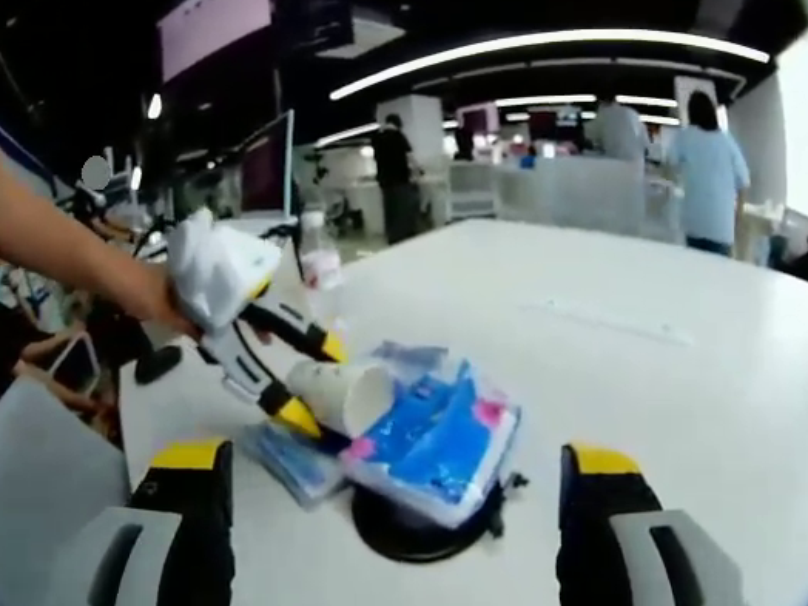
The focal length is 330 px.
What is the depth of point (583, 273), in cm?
57.5
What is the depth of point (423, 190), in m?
3.71
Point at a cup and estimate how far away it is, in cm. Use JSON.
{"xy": [347, 397], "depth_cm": 24.7}
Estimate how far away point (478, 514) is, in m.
0.19
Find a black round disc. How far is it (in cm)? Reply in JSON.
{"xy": [395, 535], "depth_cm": 18.7}
